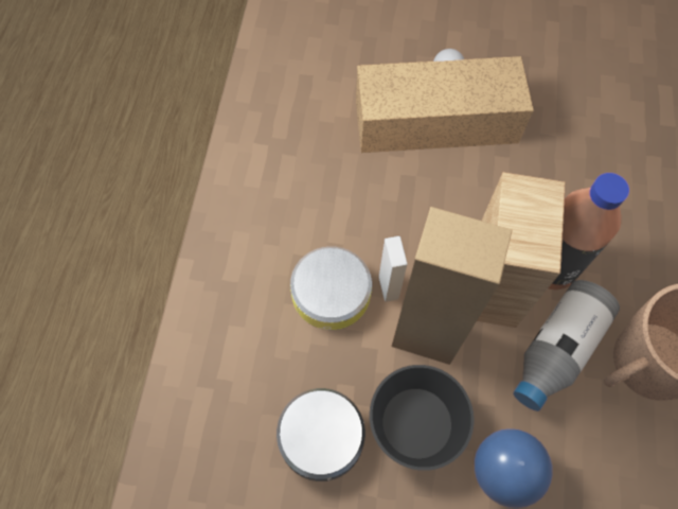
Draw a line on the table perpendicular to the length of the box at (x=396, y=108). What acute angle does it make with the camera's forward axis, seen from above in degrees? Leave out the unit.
4

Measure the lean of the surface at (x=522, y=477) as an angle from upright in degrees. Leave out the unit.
70

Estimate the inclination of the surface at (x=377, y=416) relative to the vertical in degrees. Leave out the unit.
19

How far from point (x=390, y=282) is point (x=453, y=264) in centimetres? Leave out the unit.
18.8

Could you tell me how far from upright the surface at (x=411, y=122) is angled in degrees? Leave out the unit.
2

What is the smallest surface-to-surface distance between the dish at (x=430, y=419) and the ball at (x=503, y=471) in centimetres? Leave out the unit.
1.2

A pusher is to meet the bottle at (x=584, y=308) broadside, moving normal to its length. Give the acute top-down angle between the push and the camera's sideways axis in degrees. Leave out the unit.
37

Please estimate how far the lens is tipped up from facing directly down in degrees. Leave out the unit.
24

